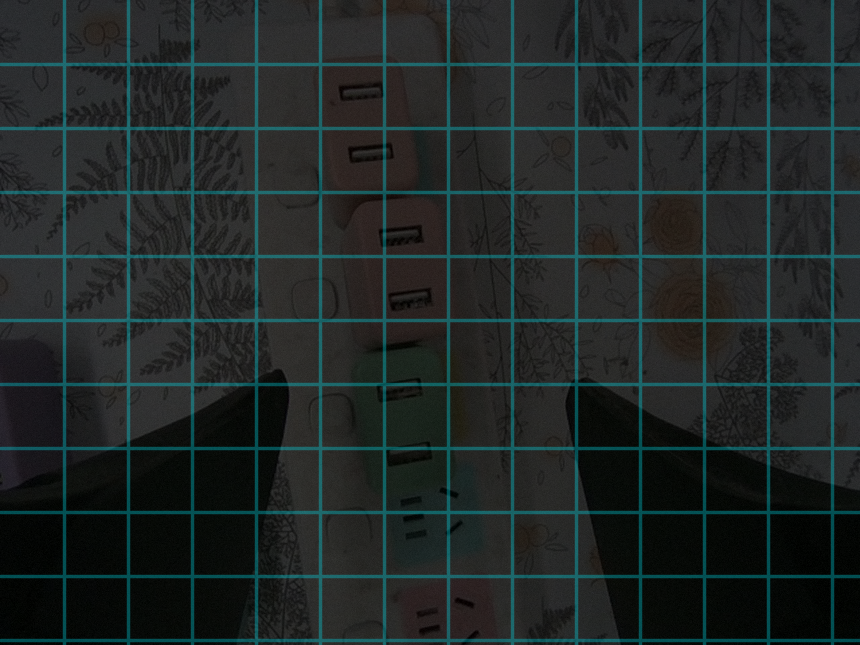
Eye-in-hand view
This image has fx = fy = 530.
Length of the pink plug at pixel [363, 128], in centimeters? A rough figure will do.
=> 4 centimeters
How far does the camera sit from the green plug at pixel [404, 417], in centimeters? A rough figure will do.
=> 15 centimeters
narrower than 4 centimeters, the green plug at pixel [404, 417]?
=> yes
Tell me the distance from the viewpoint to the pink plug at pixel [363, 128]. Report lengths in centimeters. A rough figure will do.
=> 15 centimeters
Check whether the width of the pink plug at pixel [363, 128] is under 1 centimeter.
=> no
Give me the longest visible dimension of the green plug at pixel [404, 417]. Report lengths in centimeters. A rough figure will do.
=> 4 centimeters
